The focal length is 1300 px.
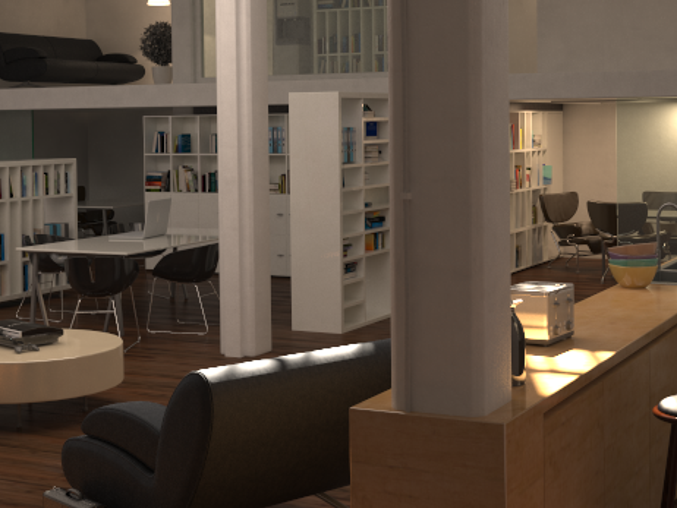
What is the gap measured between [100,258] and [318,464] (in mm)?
6737

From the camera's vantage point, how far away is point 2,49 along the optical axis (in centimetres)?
2314

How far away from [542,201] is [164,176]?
19.6 feet

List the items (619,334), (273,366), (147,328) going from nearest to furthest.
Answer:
(273,366) → (619,334) → (147,328)

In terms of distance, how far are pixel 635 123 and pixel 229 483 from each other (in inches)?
458

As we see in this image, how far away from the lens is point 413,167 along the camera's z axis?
5.33 metres

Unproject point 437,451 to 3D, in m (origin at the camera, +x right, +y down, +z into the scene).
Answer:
(0.40, 0.80, 5.37)

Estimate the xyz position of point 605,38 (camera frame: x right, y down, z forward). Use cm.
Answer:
(377, -304, 1823)

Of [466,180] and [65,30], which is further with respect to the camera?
[65,30]

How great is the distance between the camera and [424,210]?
533 cm

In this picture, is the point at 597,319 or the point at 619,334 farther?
the point at 597,319

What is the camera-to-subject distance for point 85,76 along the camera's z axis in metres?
23.9

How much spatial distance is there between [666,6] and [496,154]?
13.4 m

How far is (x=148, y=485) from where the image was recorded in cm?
692

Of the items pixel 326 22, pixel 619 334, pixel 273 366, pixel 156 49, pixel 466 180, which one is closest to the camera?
pixel 466 180

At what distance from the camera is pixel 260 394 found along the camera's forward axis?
21.9 ft

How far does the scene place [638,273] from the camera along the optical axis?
9131 millimetres

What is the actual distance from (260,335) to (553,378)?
24.4 feet

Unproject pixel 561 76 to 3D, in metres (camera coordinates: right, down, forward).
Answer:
(2.95, -2.34, 17.07)

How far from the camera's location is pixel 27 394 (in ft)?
32.7

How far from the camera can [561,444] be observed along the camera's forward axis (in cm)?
593

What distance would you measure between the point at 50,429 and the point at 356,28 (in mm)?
10741

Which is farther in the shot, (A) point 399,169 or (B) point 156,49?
(B) point 156,49
